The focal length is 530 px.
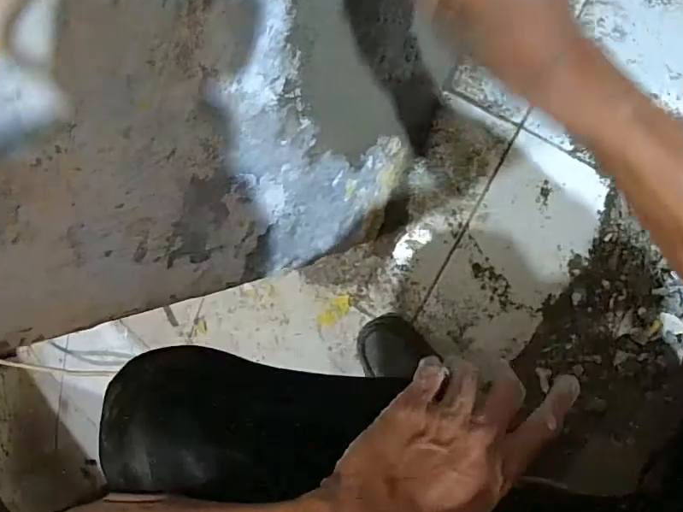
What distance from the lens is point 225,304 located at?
800 mm

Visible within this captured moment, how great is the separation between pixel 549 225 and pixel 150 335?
26.84 inches

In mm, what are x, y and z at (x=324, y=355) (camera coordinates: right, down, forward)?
(-25, 139, 730)

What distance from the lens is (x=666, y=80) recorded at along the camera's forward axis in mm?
491

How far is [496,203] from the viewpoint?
600 millimetres

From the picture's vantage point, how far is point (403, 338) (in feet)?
2.155

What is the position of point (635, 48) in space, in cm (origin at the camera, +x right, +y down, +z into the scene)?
(33.2, -23.8, 50.2)

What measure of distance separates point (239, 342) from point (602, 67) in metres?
0.667

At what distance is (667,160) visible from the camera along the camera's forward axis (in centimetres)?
23.7

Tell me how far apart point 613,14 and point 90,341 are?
106.0cm

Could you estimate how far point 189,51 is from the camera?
24.1 cm

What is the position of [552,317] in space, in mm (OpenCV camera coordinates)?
(250, 78, 596)

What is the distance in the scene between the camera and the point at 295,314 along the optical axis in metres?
0.741

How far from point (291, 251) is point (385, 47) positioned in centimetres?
19.9

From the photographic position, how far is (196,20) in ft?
0.761

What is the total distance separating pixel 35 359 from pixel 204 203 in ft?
3.444

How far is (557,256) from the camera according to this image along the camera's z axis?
575 millimetres

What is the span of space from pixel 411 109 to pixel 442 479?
47.0 centimetres
